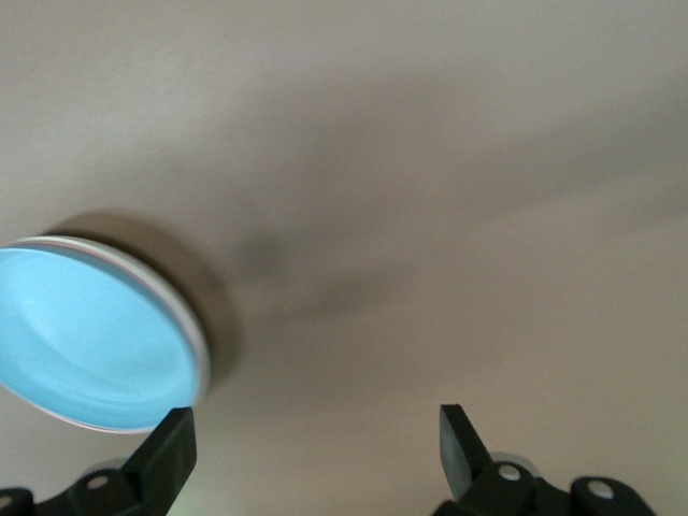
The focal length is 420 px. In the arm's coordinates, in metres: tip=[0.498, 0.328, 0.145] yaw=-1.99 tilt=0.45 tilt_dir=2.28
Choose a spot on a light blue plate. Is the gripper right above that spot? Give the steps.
Light blue plate: pixel (97, 349)
Where the gripper would land: (371, 241)
Offset right in the image ≈ -0.224 m
Offset up in the image ≈ -0.103 m
Image right, in the arm's axes = (cos(yaw), sin(yaw)) = (cos(-1.99), sin(-1.99)) = (-0.407, -0.913)
Image up, in the arm's axes = (-sin(yaw), cos(yaw)) = (0.913, -0.407)
Move = offset right × image right + offset up × image up = -0.224 × (-0.407, -0.913) + (-0.103) × (0.913, -0.407) = (-0.003, 0.246) m
Target = tip + move = (0.498, 0.328) + (-0.003, 0.246) = (0.495, 0.574) m
Length of the move = √((-0.003)² + 0.246²) = 0.246 m
Lined up (within 0.02 m)? 0.246 ≥ 0.02, so no
